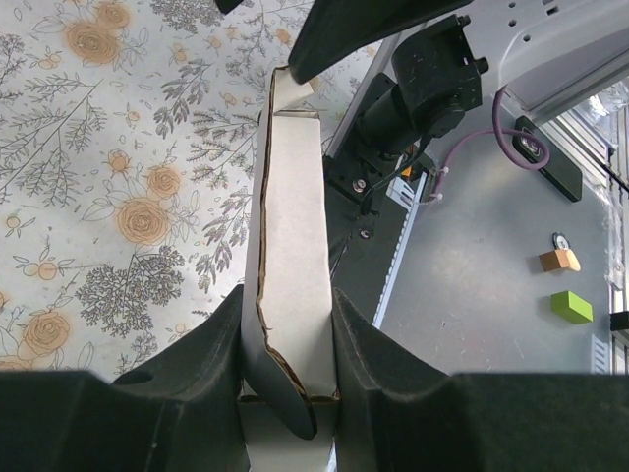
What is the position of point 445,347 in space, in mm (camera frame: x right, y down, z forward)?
(140, 120, 457)

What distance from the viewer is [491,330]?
50.5 centimetres

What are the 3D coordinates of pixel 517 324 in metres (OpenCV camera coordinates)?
(0.253, 0.110, 0.534)

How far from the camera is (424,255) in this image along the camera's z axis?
0.49 m

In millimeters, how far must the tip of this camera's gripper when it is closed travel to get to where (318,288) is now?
27

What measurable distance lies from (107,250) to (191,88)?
0.18m

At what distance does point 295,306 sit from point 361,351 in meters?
0.03

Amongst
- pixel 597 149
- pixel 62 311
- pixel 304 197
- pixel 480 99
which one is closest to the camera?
pixel 304 197

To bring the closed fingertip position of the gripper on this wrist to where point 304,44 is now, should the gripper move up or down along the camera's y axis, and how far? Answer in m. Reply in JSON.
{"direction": "up", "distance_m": 0.089}

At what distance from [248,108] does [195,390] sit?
0.41m

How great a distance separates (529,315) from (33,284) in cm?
54.7

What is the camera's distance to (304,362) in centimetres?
10.6

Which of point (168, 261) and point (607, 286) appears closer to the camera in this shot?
point (168, 261)

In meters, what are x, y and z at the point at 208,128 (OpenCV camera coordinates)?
(-0.101, -0.103, 0.399)

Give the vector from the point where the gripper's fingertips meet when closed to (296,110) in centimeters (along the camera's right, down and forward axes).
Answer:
(0.0, -7.4, 3.2)

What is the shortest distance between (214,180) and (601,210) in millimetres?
710

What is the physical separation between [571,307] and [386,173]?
12.40 inches

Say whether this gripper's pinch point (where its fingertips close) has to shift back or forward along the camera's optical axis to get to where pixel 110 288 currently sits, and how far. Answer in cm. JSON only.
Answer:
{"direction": "forward", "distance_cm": 15.8}

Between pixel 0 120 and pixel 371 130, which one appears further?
pixel 371 130

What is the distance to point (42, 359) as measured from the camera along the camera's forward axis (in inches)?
10.64

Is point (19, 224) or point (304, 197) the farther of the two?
point (19, 224)

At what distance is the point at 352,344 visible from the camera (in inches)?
3.62

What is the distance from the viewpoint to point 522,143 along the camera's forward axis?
68.0 centimetres

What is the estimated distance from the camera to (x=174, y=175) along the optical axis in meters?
0.36

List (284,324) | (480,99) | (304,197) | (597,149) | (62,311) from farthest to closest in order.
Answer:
(597,149) > (480,99) > (62,311) > (304,197) > (284,324)

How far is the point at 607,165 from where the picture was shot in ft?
2.76

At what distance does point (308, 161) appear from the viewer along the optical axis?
0.533 feet
